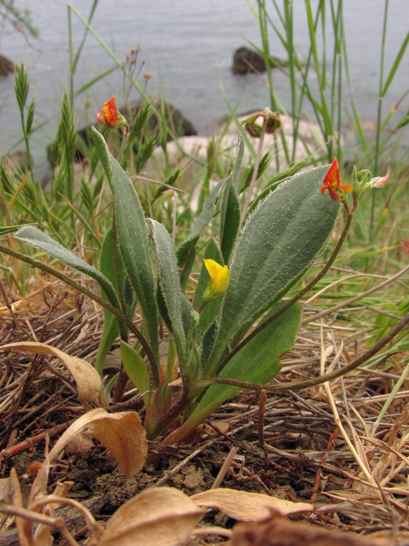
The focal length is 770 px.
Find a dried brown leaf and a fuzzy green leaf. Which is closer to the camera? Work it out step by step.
Dried brown leaf: pixel (248, 504), depth ≈ 20.2 cm
Fuzzy green leaf: pixel (132, 239), depth ≈ 23.6 cm
Comparison: 20.2 < 23.6
Answer: dried brown leaf
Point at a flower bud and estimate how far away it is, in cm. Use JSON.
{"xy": [216, 281], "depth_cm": 21.2}
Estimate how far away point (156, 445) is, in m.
0.235
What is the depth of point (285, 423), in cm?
26.8
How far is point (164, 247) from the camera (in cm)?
22.0
